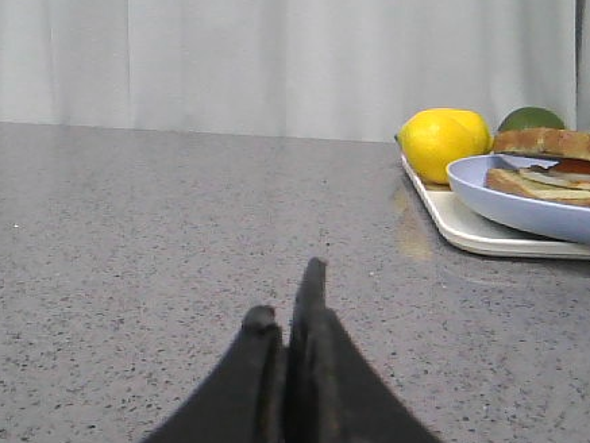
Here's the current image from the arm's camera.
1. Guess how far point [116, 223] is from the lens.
49.2 centimeters
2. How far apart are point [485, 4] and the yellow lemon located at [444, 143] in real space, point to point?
24.5 centimeters
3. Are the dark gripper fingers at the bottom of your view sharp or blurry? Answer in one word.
Blurry
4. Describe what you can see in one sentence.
A speckled grey countertop with a pale tray at the right holding a yellow fruit, a dark green round item and a light blue plate with a sandwich, with a white curtain-like backdrop behind and dark gripper fingers at the bottom.
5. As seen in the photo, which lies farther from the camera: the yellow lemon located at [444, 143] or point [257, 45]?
point [257, 45]
